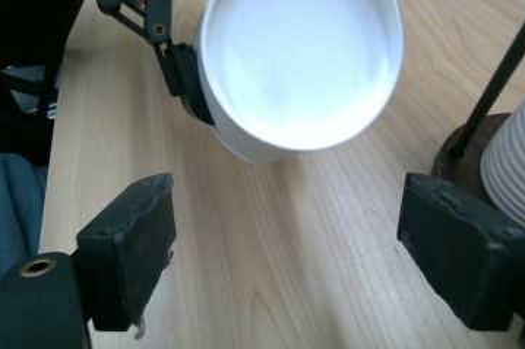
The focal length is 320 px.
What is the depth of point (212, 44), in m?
0.10
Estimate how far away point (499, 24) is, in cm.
26.3
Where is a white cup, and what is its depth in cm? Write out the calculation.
Location: (299, 57)
Edge pixels: (202, 81), (395, 81)
Apparent size = 395 - 202 = 193 px
True size ≈ 6.5 cm
Depth = focal length · true size / apparent size = 320 · 6.5 / 193 = 10.8 cm
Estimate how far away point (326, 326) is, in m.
0.16
